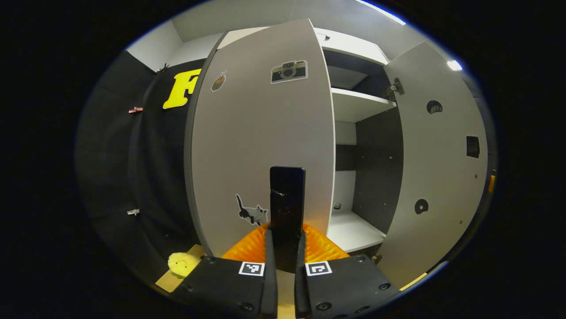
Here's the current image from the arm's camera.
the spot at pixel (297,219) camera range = 10.5 cm
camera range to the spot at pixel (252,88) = 19.2 cm
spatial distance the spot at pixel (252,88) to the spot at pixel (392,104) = 37.3 cm
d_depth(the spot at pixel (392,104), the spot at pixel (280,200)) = 16.4 cm
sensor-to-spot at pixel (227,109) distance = 21.2 cm
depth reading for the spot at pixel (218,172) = 22.5 cm
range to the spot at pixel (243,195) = 21.0 cm
